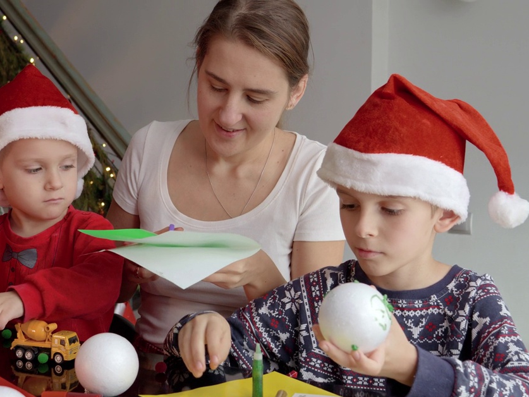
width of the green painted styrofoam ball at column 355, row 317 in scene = 0.09 metres.
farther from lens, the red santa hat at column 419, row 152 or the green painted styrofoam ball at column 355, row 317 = The red santa hat.
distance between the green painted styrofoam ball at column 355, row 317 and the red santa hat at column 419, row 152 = 0.36 metres.
